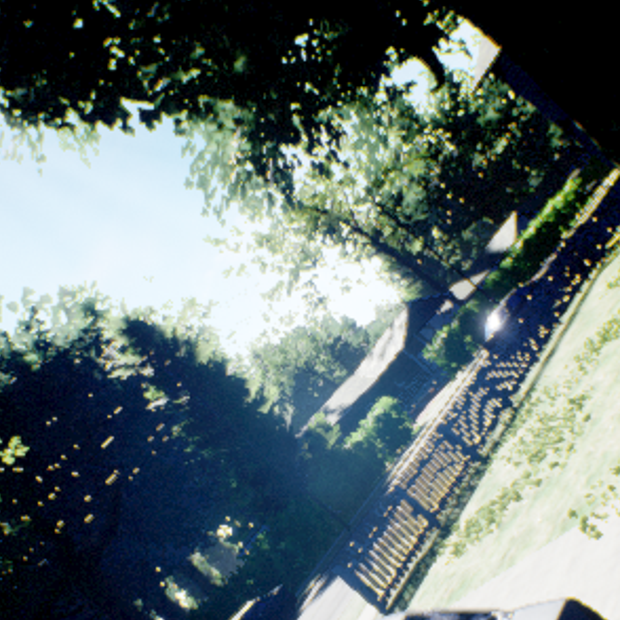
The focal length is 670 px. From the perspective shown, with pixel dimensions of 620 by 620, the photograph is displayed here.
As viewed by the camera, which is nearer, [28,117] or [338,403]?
[28,117]

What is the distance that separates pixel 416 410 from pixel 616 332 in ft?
159

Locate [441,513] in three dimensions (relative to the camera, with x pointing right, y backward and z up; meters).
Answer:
(2.84, -13.99, -4.42)

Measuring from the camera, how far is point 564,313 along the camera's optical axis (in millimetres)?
21842

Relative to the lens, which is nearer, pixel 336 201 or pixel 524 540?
pixel 524 540

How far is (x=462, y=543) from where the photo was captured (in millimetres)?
10832

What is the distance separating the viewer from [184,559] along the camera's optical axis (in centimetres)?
6406

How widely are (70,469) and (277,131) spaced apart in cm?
4086

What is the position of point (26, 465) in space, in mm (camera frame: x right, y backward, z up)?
(-21418, -49881, -11921)

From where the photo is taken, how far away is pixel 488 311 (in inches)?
2660

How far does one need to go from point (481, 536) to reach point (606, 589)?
468 cm

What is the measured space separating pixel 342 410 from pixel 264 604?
3134 centimetres

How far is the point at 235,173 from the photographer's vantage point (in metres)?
19.5

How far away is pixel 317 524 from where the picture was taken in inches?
1246

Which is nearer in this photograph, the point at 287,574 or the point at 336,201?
the point at 287,574

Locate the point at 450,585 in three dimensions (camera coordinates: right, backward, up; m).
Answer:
(2.16, -9.81, -4.24)

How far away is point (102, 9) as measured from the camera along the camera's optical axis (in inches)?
718

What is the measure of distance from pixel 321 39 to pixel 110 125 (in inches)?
328

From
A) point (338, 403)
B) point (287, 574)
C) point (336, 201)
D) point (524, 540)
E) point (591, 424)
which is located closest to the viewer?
point (524, 540)

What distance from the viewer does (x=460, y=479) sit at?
14.9m

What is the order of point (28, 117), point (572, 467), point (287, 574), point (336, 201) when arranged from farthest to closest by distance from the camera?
1. point (336, 201)
2. point (287, 574)
3. point (28, 117)
4. point (572, 467)

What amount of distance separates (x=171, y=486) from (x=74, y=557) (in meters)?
12.0

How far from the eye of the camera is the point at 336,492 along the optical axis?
3363 centimetres
